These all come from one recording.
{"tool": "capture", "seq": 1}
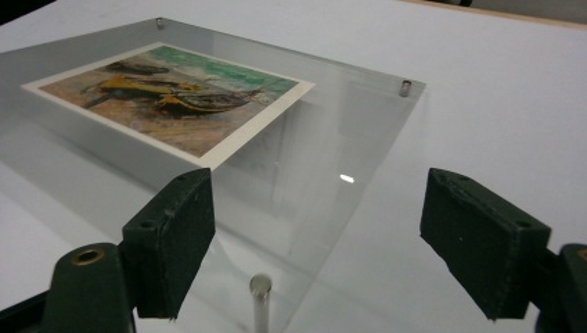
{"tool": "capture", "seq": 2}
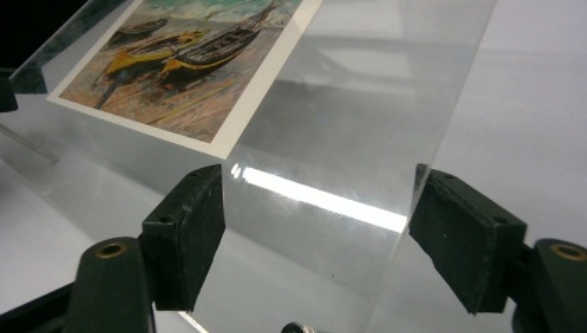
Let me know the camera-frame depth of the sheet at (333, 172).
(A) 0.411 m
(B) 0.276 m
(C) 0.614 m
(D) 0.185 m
(D)

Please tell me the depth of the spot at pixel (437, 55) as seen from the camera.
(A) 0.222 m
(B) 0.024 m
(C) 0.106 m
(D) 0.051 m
(A)

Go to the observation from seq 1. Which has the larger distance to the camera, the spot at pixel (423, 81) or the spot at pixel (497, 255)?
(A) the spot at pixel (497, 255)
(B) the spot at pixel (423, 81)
(B)

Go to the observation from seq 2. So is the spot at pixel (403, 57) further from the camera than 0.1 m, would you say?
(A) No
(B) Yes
(B)

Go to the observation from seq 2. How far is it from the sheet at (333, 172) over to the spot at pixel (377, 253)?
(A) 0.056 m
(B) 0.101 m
(A)

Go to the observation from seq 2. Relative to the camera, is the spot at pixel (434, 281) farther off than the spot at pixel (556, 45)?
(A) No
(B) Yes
(A)

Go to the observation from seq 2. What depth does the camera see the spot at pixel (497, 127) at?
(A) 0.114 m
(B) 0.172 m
(B)

